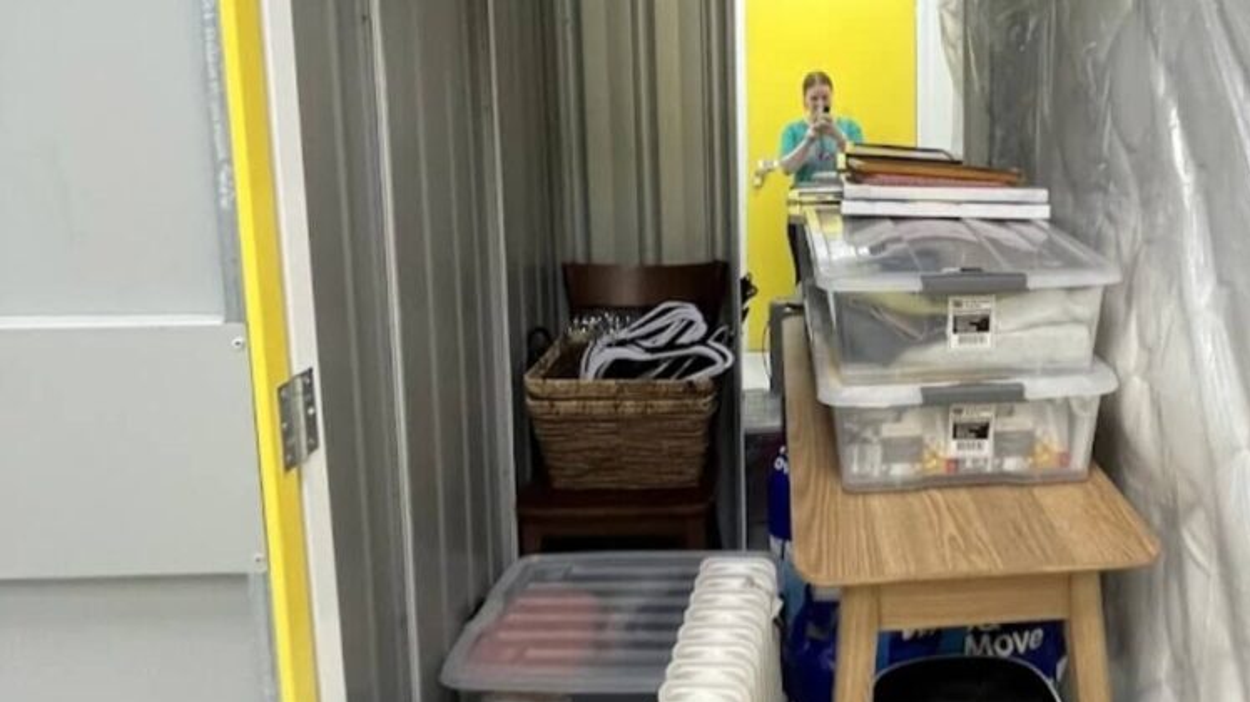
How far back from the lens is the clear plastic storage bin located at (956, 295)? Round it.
Looks like 125 in.
